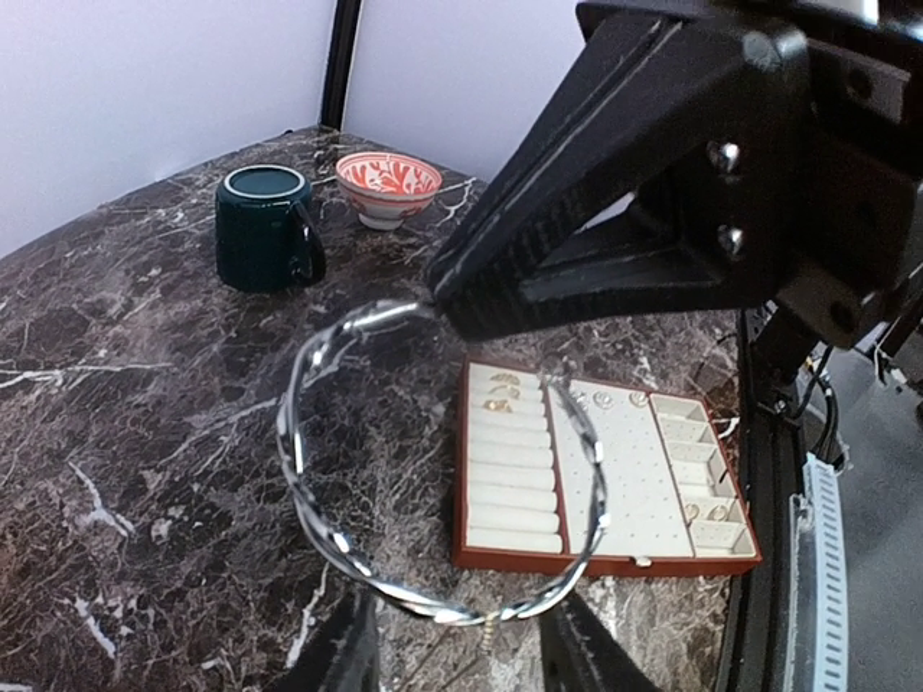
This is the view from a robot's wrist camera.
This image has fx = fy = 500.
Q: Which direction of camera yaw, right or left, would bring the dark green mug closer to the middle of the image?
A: Left.
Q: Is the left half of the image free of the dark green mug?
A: No.
